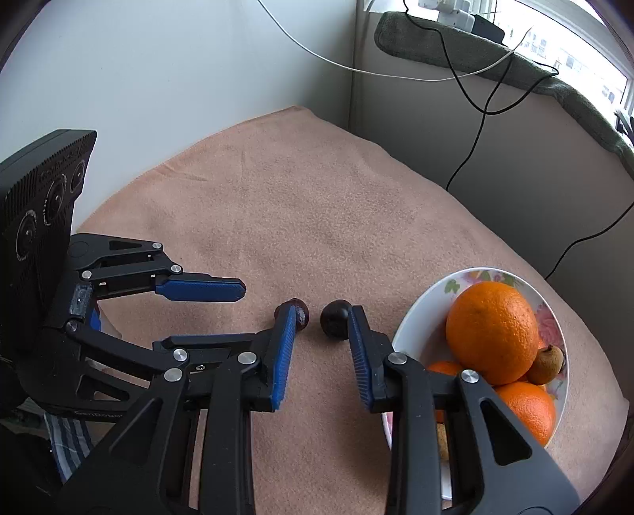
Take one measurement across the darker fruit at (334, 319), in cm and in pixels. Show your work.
Real size ≈ 2.7 cm
Opposite edges: (332, 338), (337, 299)
Size in the image = √((337 - 332)² + (338 - 299)²) = 39 px
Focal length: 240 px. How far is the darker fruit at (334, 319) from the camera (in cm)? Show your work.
Depth = focal length · real size / size in the image = 240 · 2.7 / 39 = 16.6 cm
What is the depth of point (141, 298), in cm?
17.5
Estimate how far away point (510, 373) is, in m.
0.093
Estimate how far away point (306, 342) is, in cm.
16.5
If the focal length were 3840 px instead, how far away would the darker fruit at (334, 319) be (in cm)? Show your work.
Depth = focal length · real size / size in the image = 3840 · 2.7 / 39 = 265.8 cm
